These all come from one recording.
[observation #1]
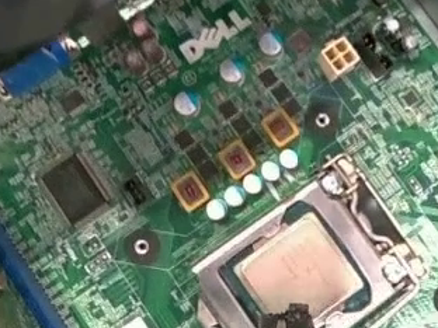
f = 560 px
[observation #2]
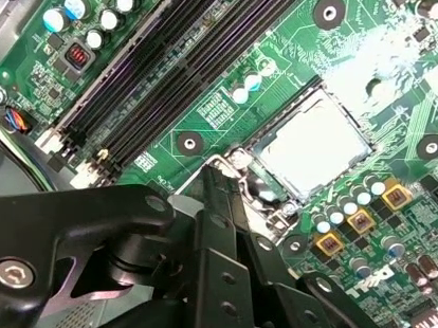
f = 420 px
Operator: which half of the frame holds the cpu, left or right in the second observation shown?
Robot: right
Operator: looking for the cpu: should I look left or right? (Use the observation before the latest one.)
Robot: right
